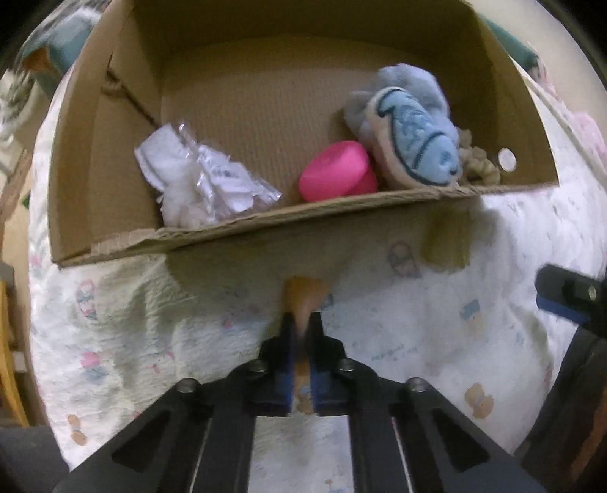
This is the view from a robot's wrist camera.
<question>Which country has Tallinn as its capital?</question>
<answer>Estonia</answer>
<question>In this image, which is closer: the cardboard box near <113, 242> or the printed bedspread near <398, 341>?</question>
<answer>Between the cardboard box near <113, 242> and the printed bedspread near <398, 341>, the one that comes first in depth is the cardboard box.</answer>
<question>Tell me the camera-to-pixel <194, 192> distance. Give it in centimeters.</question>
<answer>The estimated depth of pixel <194, 192> from the camera is 11.2 cm.</answer>
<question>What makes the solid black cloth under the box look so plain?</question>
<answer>The cloth isn't black; it's white with small printed pictures.</answer>
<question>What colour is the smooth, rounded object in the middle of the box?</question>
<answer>It is bright pink.</answer>
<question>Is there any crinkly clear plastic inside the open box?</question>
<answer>Yes, there is.</answer>
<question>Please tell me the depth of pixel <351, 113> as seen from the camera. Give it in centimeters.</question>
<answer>The camera sees pixel <351, 113> at a depth of 14.3 cm.</answer>
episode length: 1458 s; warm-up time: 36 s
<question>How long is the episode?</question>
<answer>1458 s</answer>
